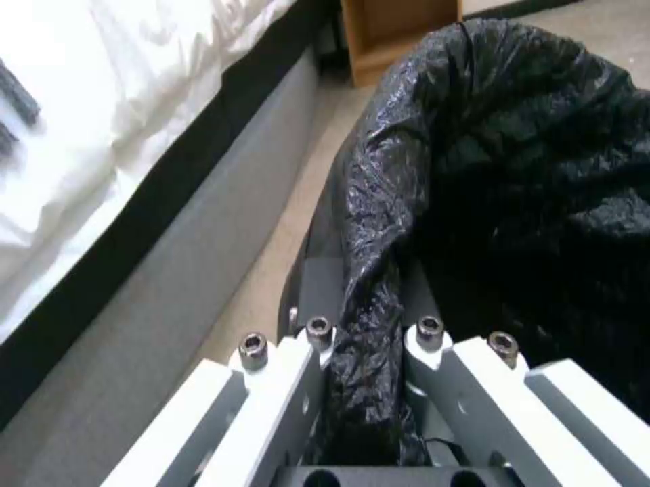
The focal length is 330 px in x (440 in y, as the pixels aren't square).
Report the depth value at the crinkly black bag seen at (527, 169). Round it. The crinkly black bag seen at (527, 169) sits about 17 centimetres away.
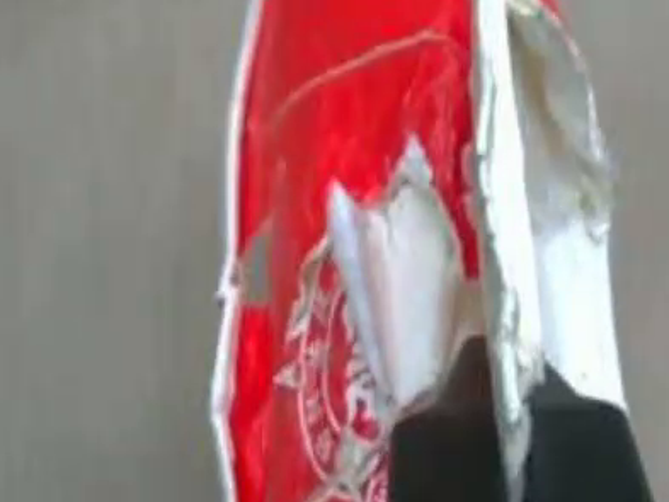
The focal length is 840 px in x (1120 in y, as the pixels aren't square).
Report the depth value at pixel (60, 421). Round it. Pixel (60, 421) sits about 22 centimetres away.
